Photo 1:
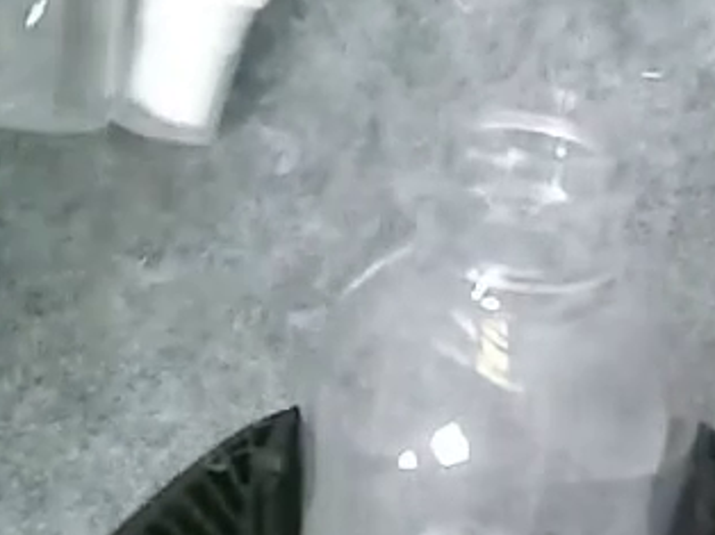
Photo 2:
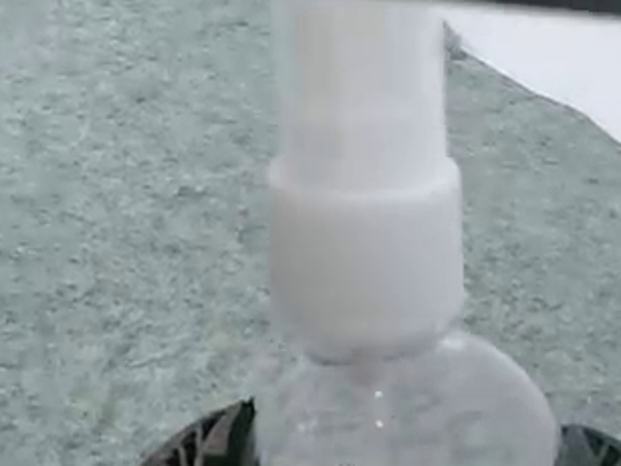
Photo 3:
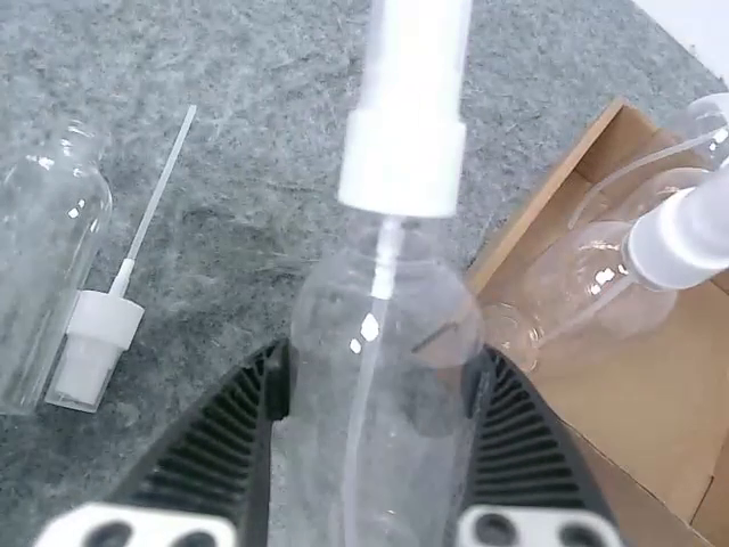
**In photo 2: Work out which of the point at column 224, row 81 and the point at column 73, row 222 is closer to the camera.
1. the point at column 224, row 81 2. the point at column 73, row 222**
2. the point at column 73, row 222

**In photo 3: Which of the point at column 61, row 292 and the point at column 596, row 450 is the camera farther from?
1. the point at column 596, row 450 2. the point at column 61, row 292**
2. the point at column 61, row 292

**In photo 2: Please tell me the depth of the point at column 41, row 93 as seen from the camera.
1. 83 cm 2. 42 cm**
2. 42 cm

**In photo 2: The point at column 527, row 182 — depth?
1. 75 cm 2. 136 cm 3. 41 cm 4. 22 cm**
3. 41 cm

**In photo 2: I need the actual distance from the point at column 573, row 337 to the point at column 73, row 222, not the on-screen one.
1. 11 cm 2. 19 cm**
2. 19 cm

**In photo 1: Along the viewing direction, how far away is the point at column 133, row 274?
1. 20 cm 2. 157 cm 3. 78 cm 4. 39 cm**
1. 20 cm

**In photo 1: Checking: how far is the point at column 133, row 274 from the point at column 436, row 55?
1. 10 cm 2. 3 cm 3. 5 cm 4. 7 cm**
4. 7 cm

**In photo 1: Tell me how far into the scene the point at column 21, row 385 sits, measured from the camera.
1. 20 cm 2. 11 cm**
1. 20 cm

